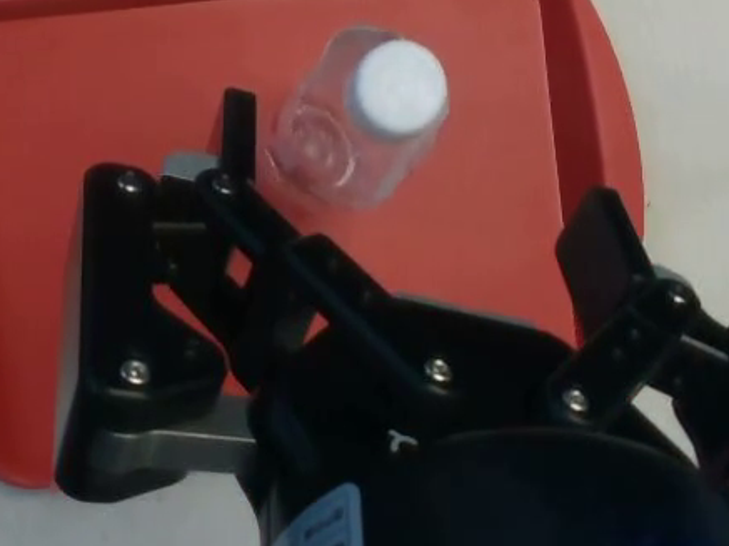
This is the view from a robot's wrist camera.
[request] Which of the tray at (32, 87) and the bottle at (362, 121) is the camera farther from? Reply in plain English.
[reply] Of the pair the tray at (32, 87) and the bottle at (362, 121), the one farther out is the tray.
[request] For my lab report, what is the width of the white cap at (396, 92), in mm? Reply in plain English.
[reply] Width-wise, the white cap at (396, 92) comes in at 32 millimetres.
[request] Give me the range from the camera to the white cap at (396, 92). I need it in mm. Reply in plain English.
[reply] Seen from the camera, the white cap at (396, 92) lies at a depth of 327 millimetres.
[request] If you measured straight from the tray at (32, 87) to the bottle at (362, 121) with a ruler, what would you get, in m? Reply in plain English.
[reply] The real-world distance between the tray at (32, 87) and the bottle at (362, 121) is approximately 0.268 metres.
